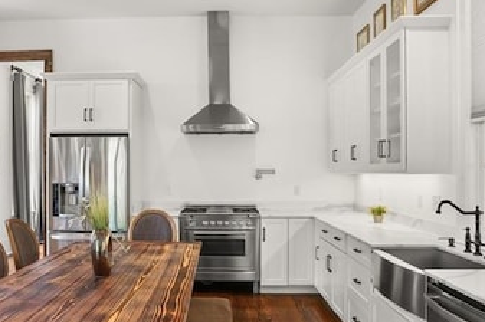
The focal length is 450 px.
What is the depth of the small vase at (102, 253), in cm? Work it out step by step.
Edges: (101, 229), (101, 277)
Real span ~ 23.0 cm
Apparent span = 277 - 229 = 48 px
Depth = focal length * real span / apparent span = 450 * 23.0 / 48 = 215.6 cm
